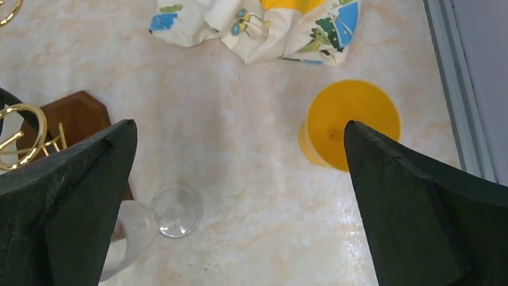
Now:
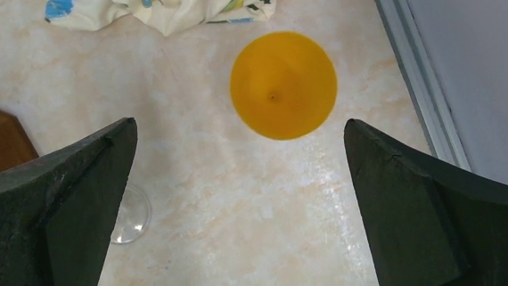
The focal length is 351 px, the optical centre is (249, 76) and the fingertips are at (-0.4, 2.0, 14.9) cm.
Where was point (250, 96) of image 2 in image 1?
[311, 130]
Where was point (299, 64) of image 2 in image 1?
[360, 109]
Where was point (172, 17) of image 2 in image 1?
[257, 48]
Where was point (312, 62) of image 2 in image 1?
[374, 109]
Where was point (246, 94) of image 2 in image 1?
[307, 128]
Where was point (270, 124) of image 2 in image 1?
[324, 159]
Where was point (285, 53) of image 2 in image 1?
[348, 97]
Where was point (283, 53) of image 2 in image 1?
[347, 96]
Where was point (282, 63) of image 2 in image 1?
[345, 106]
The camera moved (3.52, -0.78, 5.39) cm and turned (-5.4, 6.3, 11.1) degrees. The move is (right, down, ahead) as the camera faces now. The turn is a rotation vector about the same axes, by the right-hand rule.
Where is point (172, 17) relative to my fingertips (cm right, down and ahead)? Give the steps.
In image 1: (257, 48)
Lens distortion: small
Corrected for the turn = (257, 48) rotated by (5.4, -6.3, -11.1) degrees = (210, 17)
Shift in x = 210 - 172 = 38 px
Pixels from centre = 210 - 249 = -39 px
Depth = (focal length × move right - pixels from centre × move ahead) / shift = (351 × 3.52 - (-39) × 5.39) / 38 = (1235.52 - (-210.21)) / 38 = 1445.73 / 38 = 38.0 cm
Right of the camera = (x - centre x) × depth / focal length = (172 - 249) × 38.0 / 351 = -8.3 cm
Down from the camera = (y - centre y) × depth / focal length = (17 - 76) × 38.0 / 351 = -6.4 cm
Offset = (right, down, depth) - fingertips = (-8.3, -6.4, 38.0) - (-0.4, 2.0, 14.9) = (-7.9, -8.4, 23.1) cm
Would the fingertips close on that exact spot? no
